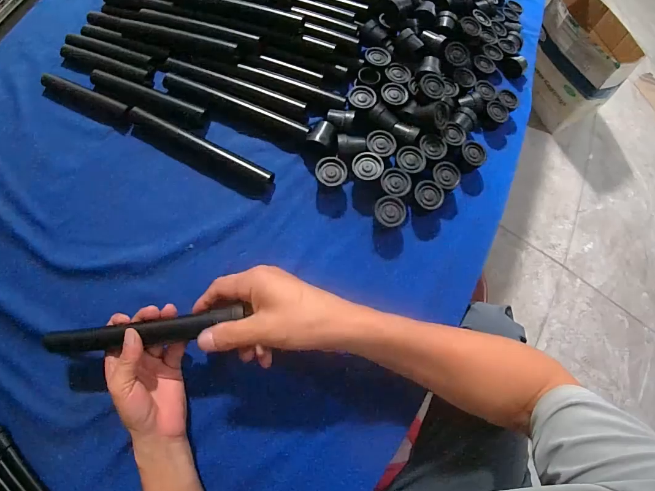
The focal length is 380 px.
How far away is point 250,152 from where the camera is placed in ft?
1.428

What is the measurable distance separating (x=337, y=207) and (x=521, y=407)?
0.296 m

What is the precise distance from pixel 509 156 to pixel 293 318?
1.225ft

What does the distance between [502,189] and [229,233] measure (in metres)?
0.346

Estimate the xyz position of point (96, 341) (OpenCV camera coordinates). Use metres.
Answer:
(-0.238, 0.104, 0.325)

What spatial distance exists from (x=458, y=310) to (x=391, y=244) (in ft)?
0.364

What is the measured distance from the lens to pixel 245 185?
0.429m

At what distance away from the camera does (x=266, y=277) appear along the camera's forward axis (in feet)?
1.015

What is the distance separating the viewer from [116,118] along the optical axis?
42.3cm

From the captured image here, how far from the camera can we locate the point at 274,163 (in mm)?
434

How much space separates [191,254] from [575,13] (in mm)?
1319

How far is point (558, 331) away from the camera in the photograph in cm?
105.2

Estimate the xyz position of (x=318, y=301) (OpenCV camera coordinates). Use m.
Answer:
(-0.008, 0.046, 0.308)

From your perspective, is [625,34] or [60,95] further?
[625,34]

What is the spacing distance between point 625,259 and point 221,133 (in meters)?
1.447

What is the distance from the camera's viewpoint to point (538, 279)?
110.3 centimetres

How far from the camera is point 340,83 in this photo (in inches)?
17.71

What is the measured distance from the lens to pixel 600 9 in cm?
89.6

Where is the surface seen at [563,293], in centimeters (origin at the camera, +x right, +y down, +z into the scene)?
(79.2, 18.0, 108.6)
